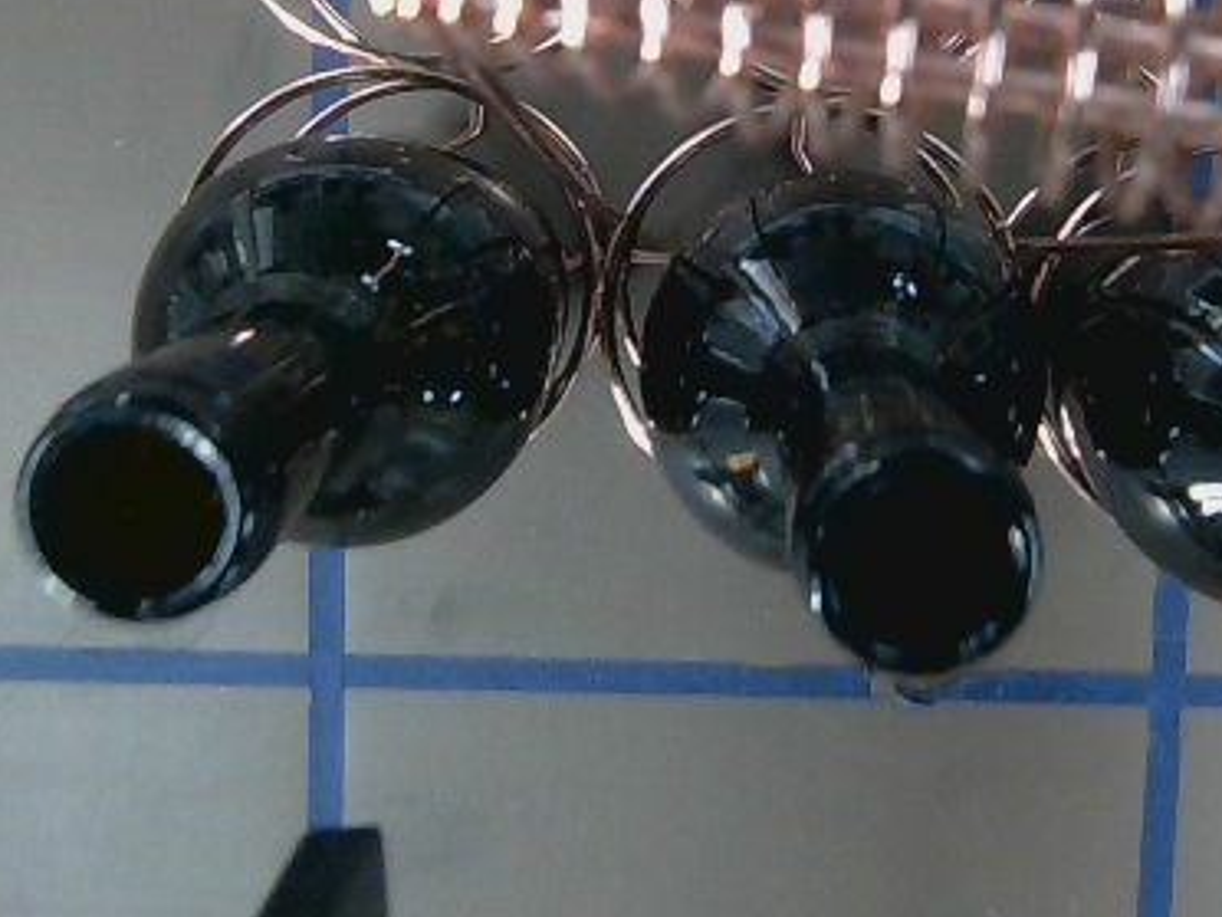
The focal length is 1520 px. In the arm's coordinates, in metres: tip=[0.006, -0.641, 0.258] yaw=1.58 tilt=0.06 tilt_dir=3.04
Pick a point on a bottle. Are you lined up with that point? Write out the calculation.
Bottle: at (349, 297)
Spot straight below the gripper: (767, 466)
Gap right in the picture ≈ -0.067 m
Gap up in the picture ≈ 0.057 m
Picture right, in the arm's axes = (cos(yaw), sin(yaw)) = (cos(1.58), sin(1.58)) = (-0.009, 1.000)
Picture up, in the arm's axes = (-sin(yaw), cos(yaw)) = (-1.000, -0.009)
Move = gap right × picture right + gap up × picture up = -0.067 × (-0.009, 1.000) + 0.057 × (-1.000, -0.009) = (-0.056, -0.068) m
New position = tip + move = (0.006, -0.641) + (-0.056, -0.068) = (-0.050, -0.709) m
Length of the move = √((-0.056)² + (-0.068)²) = 0.088 m
Lined up (within 0.02 m)? 0.088 ≥ 0.02, so no
